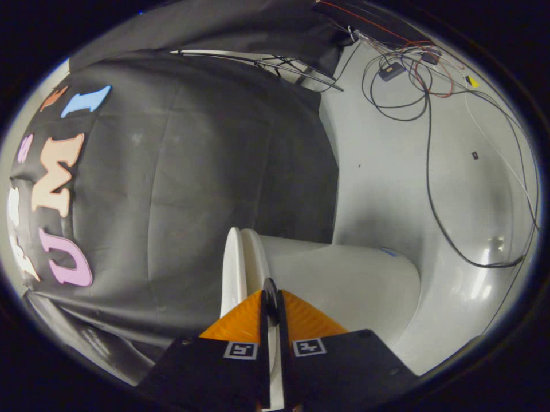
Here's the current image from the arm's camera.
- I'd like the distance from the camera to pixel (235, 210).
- 562 millimeters
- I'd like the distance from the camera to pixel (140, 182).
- 474 millimeters
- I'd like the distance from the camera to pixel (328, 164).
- 643 millimeters
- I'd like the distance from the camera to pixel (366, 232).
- 473 millimeters
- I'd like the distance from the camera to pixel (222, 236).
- 561 millimeters
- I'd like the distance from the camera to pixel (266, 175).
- 580 millimeters
